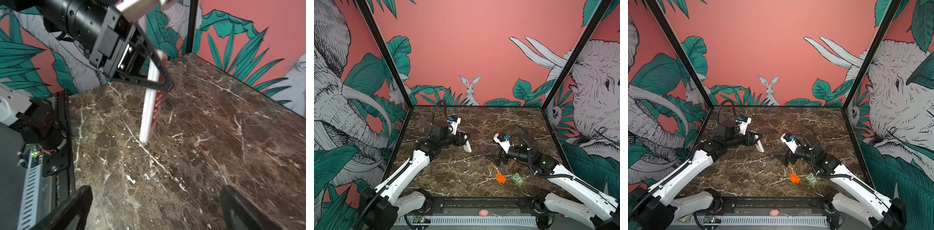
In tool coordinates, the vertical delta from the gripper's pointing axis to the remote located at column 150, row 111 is 0.4 inches up.
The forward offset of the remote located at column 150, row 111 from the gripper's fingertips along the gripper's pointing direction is 4.5 inches.
